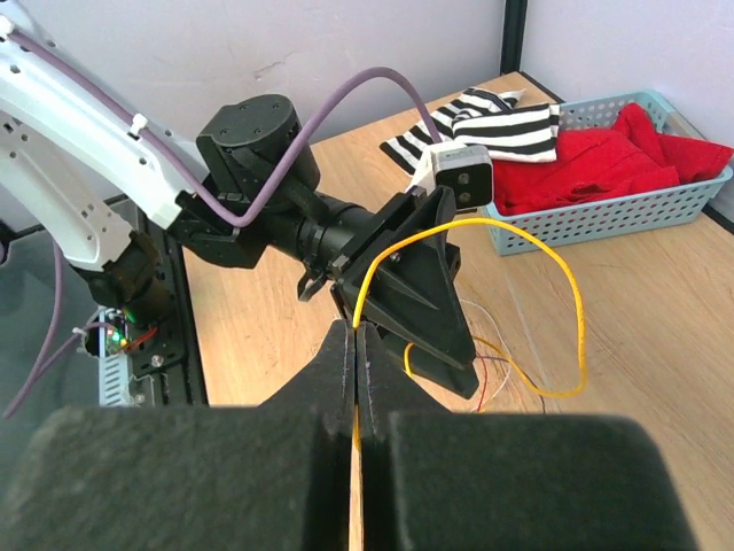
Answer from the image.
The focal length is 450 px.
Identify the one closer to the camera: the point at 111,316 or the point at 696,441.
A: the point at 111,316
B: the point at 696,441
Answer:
B
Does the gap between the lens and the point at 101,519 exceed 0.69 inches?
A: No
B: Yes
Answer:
B
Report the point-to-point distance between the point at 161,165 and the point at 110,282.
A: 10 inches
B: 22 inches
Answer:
A
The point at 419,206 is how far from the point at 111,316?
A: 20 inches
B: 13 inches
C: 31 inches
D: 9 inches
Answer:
A
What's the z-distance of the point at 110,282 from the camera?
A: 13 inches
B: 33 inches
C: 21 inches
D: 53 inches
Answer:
C
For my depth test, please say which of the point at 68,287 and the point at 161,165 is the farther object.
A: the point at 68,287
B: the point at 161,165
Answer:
A
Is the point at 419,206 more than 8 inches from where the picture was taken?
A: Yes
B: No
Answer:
A
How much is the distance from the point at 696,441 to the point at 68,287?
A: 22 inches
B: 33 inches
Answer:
B
